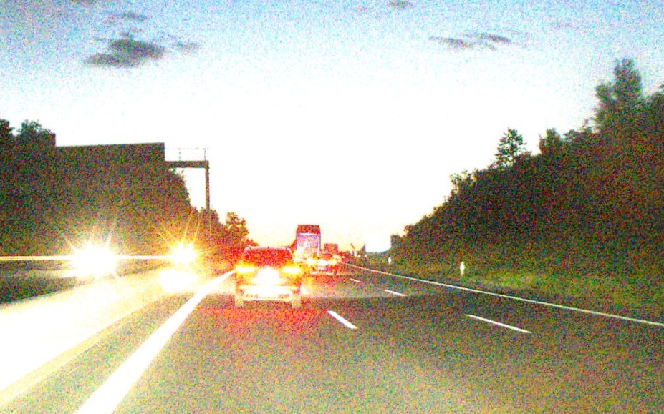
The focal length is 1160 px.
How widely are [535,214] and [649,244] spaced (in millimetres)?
29915

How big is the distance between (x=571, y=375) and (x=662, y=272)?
31.1m

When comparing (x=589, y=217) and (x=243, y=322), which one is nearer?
(x=243, y=322)

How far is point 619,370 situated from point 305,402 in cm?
612

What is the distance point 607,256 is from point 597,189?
681 inches

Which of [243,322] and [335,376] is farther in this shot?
[243,322]

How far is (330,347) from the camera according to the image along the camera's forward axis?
18.8 metres

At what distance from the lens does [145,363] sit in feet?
50.6

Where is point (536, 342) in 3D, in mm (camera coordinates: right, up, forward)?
(3670, -2342, 20991)

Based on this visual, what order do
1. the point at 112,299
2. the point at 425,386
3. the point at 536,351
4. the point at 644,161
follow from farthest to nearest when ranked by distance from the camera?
1. the point at 644,161
2. the point at 112,299
3. the point at 536,351
4. the point at 425,386

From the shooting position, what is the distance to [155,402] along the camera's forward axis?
1166 cm

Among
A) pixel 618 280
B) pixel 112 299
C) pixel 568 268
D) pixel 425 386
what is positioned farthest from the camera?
pixel 568 268

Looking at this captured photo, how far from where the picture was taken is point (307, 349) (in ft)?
60.1

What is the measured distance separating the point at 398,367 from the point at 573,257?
48.5 metres

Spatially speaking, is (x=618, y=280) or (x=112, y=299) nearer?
(x=112, y=299)

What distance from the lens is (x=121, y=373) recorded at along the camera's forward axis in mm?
14023

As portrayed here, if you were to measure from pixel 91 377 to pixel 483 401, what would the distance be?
458 centimetres

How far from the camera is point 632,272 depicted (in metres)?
49.1

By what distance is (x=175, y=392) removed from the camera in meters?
12.3

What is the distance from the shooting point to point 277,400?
1194 centimetres

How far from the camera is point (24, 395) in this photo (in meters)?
11.8

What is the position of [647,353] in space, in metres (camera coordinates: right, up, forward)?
(5.14, -2.30, 19.21)

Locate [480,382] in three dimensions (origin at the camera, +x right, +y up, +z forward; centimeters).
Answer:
(178, -202, 1403)
